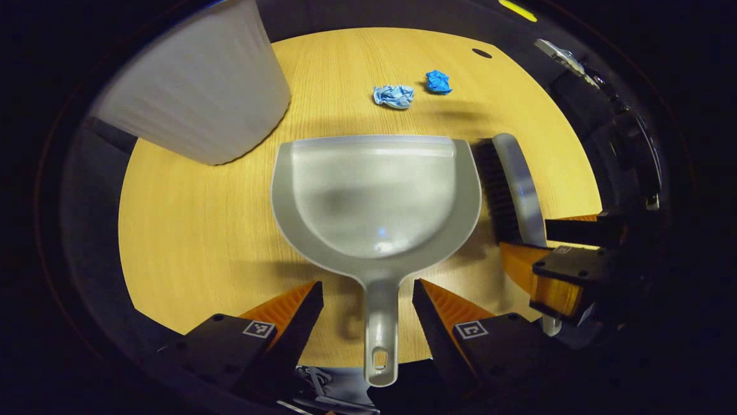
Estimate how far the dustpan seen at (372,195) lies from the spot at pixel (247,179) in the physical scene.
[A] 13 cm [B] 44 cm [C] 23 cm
[A] 13 cm
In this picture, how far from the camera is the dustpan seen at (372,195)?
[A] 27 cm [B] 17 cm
[B] 17 cm
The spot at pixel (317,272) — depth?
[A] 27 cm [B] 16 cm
[B] 16 cm
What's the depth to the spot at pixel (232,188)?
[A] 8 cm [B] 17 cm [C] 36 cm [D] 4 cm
[B] 17 cm
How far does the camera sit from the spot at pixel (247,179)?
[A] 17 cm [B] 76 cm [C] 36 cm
[A] 17 cm
